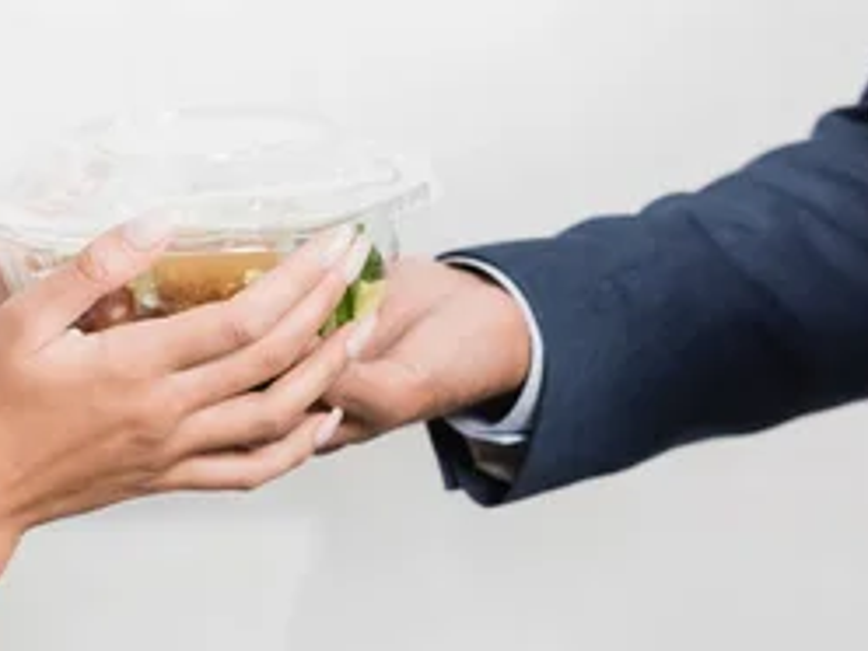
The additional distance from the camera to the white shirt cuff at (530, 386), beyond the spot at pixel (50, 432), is 23 cm.
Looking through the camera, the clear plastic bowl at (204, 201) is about 135 cm away.
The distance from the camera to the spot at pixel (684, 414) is 158 cm.
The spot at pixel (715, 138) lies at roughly 171 cm from the camera.
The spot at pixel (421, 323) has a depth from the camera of 153 cm.
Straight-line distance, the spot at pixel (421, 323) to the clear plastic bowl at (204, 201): 20 cm.
